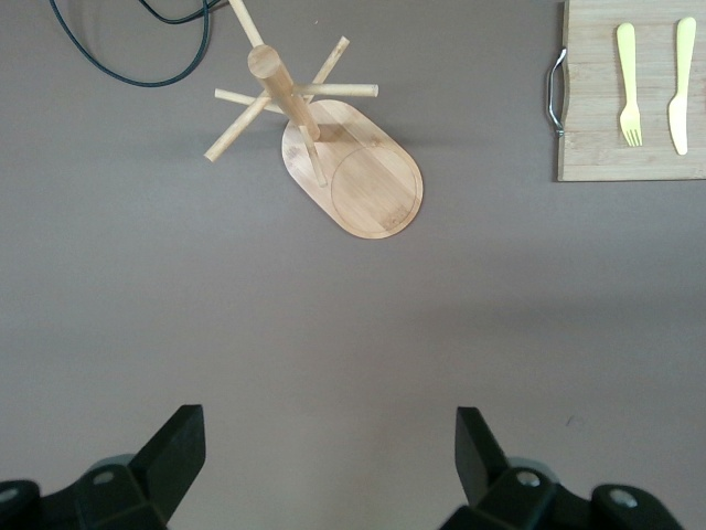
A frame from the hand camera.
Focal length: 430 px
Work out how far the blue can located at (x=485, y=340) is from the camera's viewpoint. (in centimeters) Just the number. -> Blue can not visible
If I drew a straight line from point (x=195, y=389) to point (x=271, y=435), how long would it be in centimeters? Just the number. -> 13.6
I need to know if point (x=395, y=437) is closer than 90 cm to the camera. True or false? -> True
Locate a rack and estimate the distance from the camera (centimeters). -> (x=353, y=165), 59.4 cm
